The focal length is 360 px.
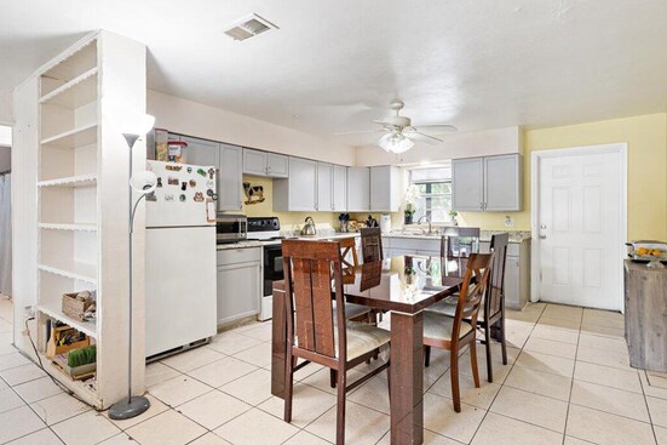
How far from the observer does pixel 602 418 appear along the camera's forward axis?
82.9 inches

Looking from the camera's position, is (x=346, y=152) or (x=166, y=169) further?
(x=346, y=152)

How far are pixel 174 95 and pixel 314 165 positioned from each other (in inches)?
85.3

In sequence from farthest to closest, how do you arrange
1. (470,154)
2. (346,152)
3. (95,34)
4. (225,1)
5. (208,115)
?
1. (346,152)
2. (470,154)
3. (208,115)
4. (95,34)
5. (225,1)

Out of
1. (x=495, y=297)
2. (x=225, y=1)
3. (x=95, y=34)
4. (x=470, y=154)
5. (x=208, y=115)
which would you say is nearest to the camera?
(x=225, y=1)

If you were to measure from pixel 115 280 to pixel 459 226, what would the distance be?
4.51 metres

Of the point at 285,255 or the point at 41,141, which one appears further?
the point at 41,141

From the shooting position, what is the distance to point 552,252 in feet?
15.5

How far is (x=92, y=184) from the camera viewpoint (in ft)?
9.91

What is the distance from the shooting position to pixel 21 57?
2.76m

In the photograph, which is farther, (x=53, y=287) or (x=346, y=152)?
(x=346, y=152)

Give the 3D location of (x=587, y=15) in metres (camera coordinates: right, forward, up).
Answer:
(1.50, 2.01, 1.22)

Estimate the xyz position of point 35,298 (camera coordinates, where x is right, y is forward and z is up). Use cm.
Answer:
(-259, 323, -66)

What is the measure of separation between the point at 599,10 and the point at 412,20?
1.06 meters

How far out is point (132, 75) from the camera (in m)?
2.47

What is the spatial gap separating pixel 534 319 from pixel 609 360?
1151mm

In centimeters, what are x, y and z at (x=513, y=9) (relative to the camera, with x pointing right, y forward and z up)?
(103, 197, 122)

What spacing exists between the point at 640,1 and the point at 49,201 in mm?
4413

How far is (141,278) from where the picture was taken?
2.54m

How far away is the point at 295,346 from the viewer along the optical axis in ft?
7.04

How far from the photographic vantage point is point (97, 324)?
2.41 m

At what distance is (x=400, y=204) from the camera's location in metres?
6.12

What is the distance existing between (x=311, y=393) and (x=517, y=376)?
1.57 metres
